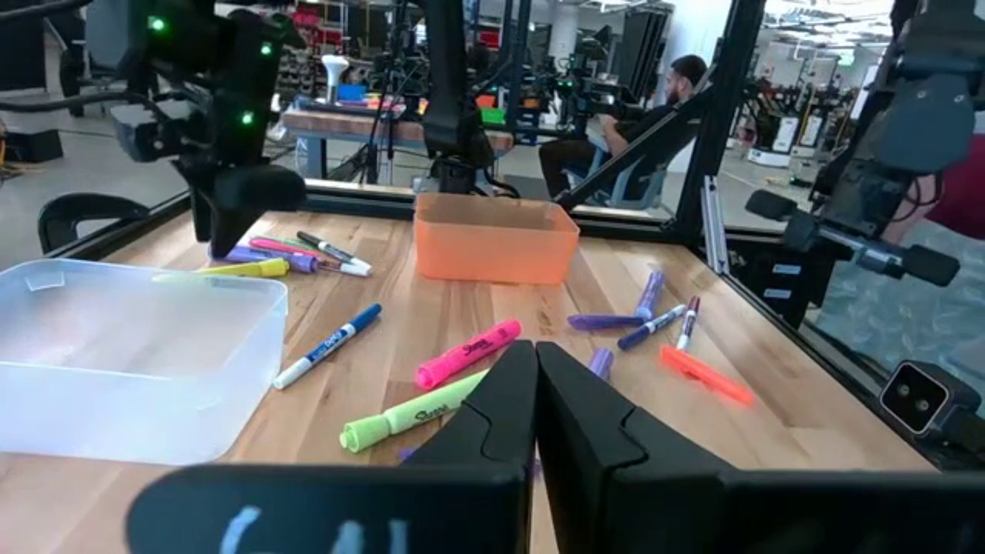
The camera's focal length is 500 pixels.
### If a tag for the gripper must sit beside it facing away from the pink marker seen at (439, 368), should it go on the gripper's right or left side?
right

### Is nudging the pink marker seen at (439, 368) to the right in the camera frame the way to close the gap between it and the gripper?
yes

